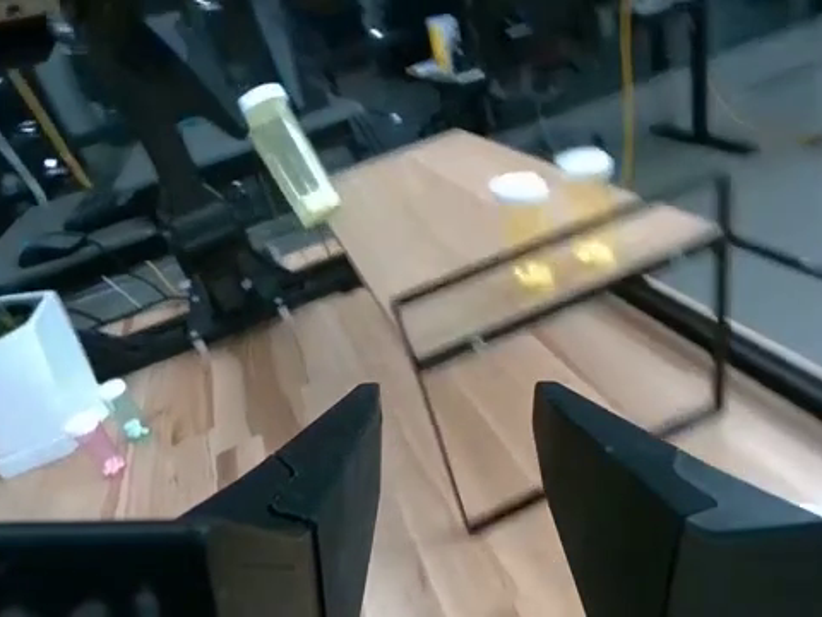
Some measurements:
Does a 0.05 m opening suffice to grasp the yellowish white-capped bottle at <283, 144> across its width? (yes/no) yes
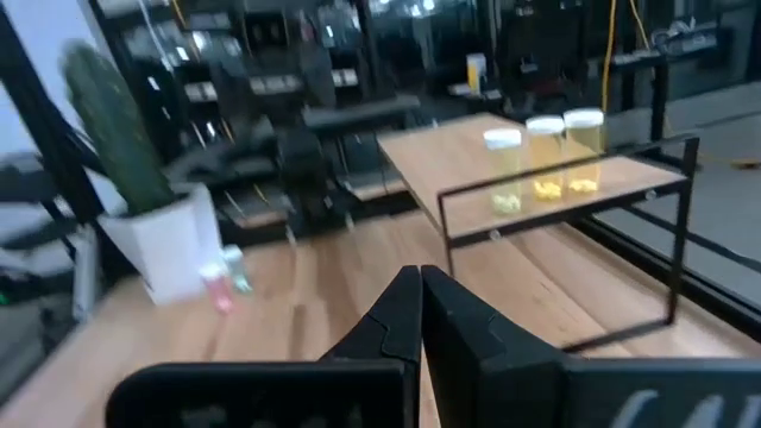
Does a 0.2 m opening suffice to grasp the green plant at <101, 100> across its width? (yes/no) yes
